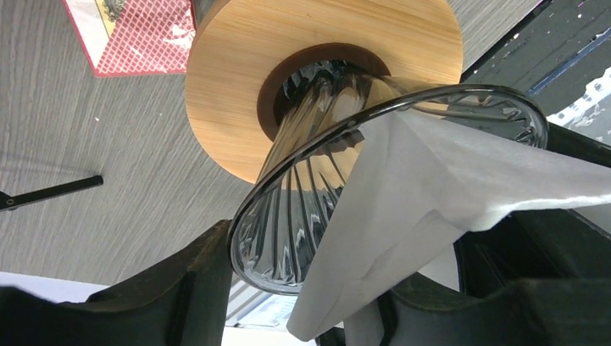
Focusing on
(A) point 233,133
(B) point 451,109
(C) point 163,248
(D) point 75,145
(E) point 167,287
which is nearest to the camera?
(E) point 167,287

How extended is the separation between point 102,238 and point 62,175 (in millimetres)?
102

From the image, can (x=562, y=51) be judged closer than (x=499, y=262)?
No

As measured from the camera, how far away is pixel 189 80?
0.143 m

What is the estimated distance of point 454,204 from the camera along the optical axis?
2.70 inches

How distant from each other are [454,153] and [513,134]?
3.9cm

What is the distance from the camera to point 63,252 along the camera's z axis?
0.381 meters

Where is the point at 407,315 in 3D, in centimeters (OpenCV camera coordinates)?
(1.7, 2.4, 6.0)

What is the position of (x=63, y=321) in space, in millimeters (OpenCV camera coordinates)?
(-28, 17, 40)

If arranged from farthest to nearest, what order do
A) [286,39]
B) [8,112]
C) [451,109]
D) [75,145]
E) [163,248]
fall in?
1. [163,248]
2. [75,145]
3. [8,112]
4. [286,39]
5. [451,109]

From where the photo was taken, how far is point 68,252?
1.253ft

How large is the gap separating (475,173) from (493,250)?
0.133ft

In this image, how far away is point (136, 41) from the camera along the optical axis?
7.97 inches

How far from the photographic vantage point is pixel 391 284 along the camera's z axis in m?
0.078

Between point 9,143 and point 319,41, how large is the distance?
0.857 ft

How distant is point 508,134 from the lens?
0.349 feet

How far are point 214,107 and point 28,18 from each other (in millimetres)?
142

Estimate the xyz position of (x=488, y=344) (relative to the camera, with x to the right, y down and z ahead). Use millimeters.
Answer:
(21, 20, 42)

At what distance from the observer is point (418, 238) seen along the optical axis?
7.3 centimetres

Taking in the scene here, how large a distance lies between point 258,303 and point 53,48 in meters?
0.441

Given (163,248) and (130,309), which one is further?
(163,248)

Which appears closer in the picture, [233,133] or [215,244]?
[215,244]

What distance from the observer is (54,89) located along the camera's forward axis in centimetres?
23.8
